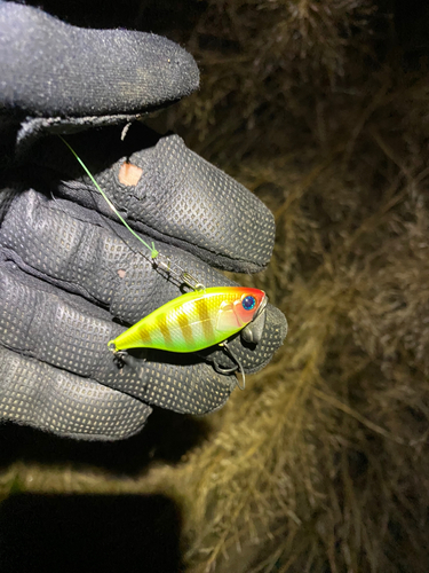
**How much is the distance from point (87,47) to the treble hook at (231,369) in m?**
0.098

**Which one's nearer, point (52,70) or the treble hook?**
point (52,70)

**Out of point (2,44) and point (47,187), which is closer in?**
point (2,44)

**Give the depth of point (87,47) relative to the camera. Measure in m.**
0.116

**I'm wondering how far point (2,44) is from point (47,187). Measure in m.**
0.044

